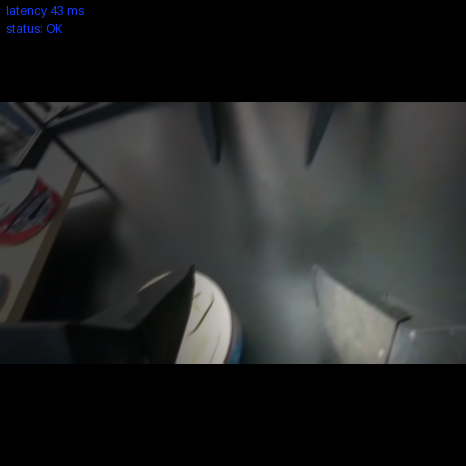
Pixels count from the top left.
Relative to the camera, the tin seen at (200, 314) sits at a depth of 149 millimetres.
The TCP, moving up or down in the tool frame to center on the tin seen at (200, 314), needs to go 43 millimetres down.
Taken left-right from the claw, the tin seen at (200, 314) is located 32 millimetres to the left.
